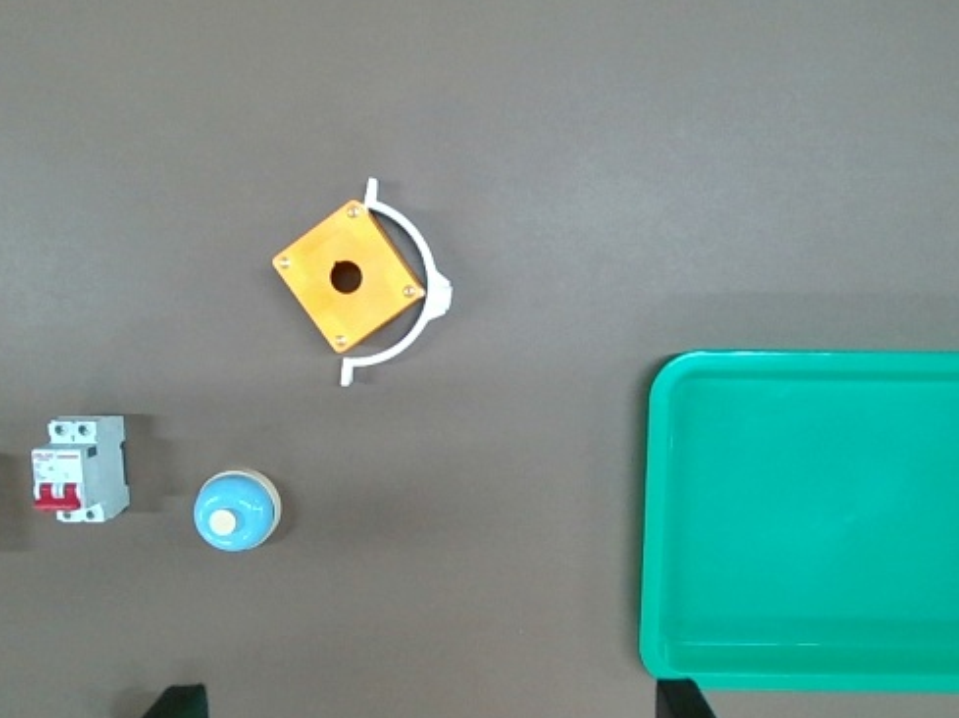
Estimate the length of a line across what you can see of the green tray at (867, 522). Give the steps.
Actual size ≈ 25.9 cm
Edges: (870, 690), (874, 355)
Size in pixels = sqrt((874 - 870)^2 + (690 - 355)^2) = 335 px
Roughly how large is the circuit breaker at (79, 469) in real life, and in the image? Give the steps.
Actual size ≈ 7.6 cm
Edges: (77, 416), (82, 520)
Size in pixels = sqrt((82 - 77)^2 + (520 - 416)^2) = 104 px
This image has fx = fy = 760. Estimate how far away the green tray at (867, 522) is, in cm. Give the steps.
Depth = focal length * actual size / size in pixels = 760 * 25.9 / 335 = 58.8 cm
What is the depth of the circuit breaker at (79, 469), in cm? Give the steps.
Depth = focal length * actual size / size in pixels = 760 * 7.6 / 104 = 55.5 cm
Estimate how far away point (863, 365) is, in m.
0.545
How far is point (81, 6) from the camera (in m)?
0.543
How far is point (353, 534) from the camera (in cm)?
60.3
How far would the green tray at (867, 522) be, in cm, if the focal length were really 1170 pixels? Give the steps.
Depth = focal length * actual size / size in pixels = 1170 * 25.9 / 335 = 90.5 cm
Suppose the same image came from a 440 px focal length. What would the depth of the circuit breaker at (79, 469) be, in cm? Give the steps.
Depth = focal length * actual size / size in pixels = 440 * 7.6 / 104 = 32.2 cm
